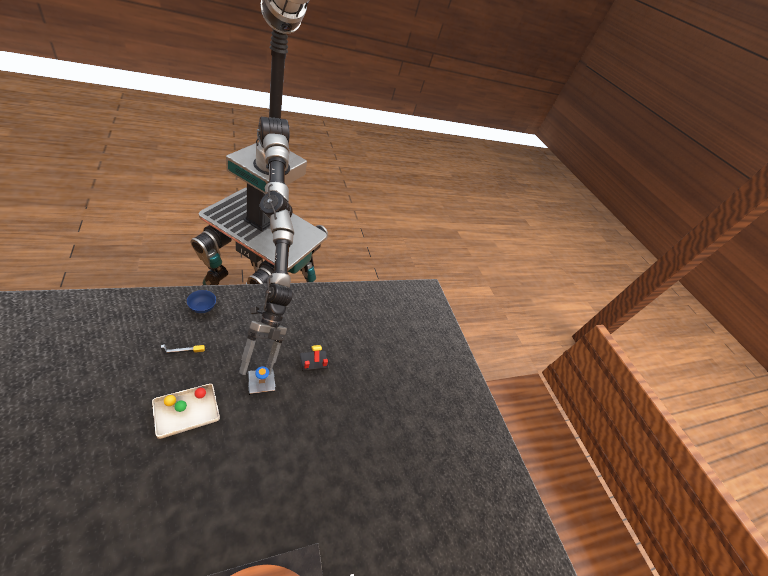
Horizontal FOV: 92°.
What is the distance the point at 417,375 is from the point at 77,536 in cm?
113.5

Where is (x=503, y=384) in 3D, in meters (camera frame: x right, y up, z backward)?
(0.629, -0.508, -1.953)

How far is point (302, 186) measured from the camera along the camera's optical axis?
3.453 m

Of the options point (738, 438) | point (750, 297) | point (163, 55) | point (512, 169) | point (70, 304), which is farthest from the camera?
point (512, 169)

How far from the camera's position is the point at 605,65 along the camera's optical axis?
4915mm

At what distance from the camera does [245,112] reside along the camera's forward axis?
4.053 meters

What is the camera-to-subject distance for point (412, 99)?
5.054 metres

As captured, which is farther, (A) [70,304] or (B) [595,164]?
(B) [595,164]

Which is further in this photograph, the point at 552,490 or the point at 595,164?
the point at 595,164

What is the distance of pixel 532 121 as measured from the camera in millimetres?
5862

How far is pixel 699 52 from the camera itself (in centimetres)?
393.7

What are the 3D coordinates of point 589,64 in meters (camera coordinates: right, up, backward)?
(2.839, 3.088, -5.130)

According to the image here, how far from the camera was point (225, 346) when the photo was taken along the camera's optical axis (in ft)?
4.605

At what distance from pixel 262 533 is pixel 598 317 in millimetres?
2726

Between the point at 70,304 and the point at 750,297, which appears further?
the point at 750,297

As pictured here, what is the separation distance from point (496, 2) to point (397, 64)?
1333 millimetres

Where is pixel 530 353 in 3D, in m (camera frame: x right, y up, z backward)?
(1.122, -0.502, -2.843)

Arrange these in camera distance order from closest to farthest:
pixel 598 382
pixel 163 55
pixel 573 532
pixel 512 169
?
pixel 573 532 → pixel 598 382 → pixel 163 55 → pixel 512 169

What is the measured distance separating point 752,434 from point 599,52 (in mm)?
4785

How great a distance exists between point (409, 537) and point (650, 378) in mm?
2803

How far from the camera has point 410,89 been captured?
4.941 m

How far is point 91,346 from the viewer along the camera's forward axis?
1272mm

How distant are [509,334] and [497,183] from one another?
2.372 m
